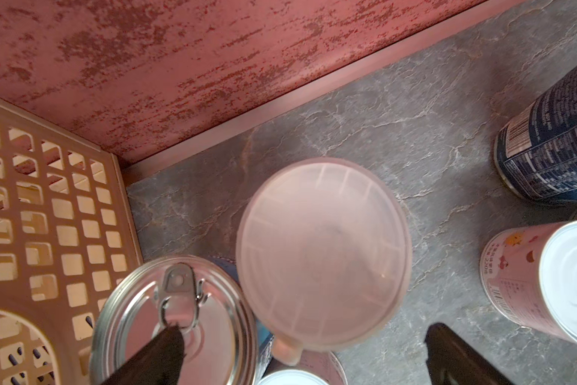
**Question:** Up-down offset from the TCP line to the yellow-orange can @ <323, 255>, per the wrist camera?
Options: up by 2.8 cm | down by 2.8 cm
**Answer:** up by 2.8 cm

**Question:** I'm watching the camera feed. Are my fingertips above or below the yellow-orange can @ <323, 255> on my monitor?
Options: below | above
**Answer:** below

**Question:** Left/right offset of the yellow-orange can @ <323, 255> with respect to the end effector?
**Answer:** Right by 0.7 cm

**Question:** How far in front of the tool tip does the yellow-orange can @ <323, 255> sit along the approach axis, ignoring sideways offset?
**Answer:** 1.0 cm

